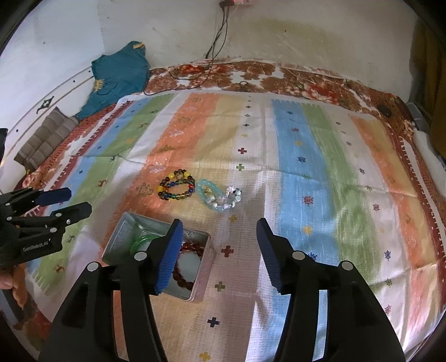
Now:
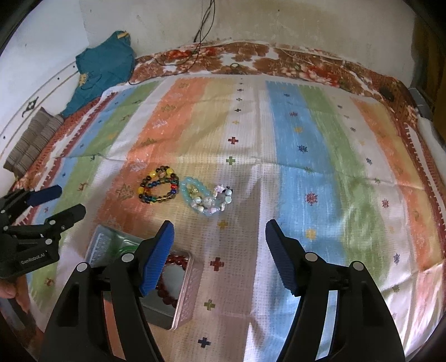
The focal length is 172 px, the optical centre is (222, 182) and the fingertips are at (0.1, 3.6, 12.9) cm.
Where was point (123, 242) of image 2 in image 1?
[142, 232]
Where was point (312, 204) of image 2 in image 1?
[308, 205]
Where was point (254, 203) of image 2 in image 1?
[259, 202]
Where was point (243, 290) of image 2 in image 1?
[250, 272]
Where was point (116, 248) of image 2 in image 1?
[135, 237]
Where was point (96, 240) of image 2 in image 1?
[120, 226]
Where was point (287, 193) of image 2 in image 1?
[287, 195]
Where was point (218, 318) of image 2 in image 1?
[227, 298]
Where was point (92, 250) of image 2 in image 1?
[116, 235]
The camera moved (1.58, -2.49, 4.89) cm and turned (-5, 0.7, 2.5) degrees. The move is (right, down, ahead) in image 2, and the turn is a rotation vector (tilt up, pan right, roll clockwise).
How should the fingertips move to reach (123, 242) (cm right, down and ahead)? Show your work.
Same point in image 1: (142, 232)
Lens distortion: too large to triangulate
Depth by eye ≈ 22.2 cm
Right of the camera ≈ -15.4 cm
Down from the camera ≈ 9.3 cm
Offset = (right, down, depth) - fingertips = (-15.4, 9.3, 22.2) - (0.1, 3.6, 12.9) = (-15.5, 5.7, 9.3) cm
Between the fingers? no
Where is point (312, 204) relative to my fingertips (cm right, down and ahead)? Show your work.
Same point in image 1: (308, 205)
Lens distortion: significant, but it mostly cancels in the depth
Corrected for the turn = (308, 205) rotated by (5, -0.7, -2.5) degrees = (305, 186)
Disparity in y = 186 - 204 = -18 px
Pixels from centre = 186 - 182 = 4 px
Depth = (focal length · move down - pixels from centre · move ahead) / disparity = (172 · (-2.49) - 4 · 4.89) / (-18) = (-428.28 - 19.56) / (-18) = -447.84 / (-18) = 24.9 cm
Right of the camera ≈ 14.5 cm
Down from the camera ≈ 3.6 cm
Offset = (right, down, depth) - fingertips = (14.5, 3.6, 24.9) - (0.1, 3.6, 12.9) = (14.4, 0.0, 12.0) cm
Between the fingers? no
